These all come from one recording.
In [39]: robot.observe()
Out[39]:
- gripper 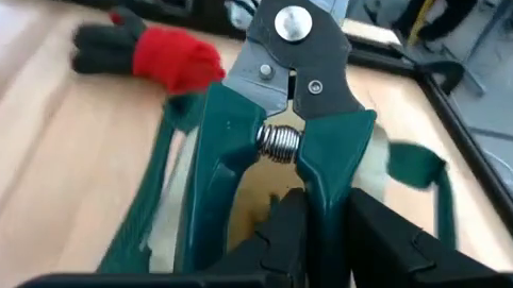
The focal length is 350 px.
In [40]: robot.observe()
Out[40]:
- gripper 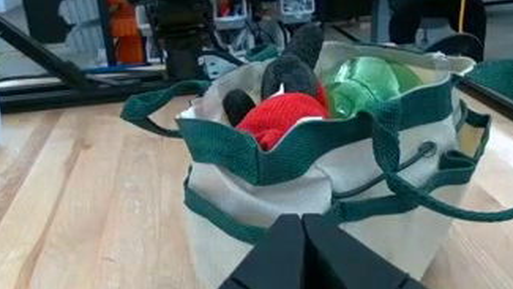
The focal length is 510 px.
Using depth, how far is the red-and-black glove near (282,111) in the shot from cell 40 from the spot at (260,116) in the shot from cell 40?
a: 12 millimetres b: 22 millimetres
a

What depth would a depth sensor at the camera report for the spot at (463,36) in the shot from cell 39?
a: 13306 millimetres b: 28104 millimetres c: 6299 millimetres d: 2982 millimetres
d

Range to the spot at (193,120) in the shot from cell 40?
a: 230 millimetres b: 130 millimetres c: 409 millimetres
a

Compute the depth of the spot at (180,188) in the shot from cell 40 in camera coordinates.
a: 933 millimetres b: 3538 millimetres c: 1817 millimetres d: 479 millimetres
d

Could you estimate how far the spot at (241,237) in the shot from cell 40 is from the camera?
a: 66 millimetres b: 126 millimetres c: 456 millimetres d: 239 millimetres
d

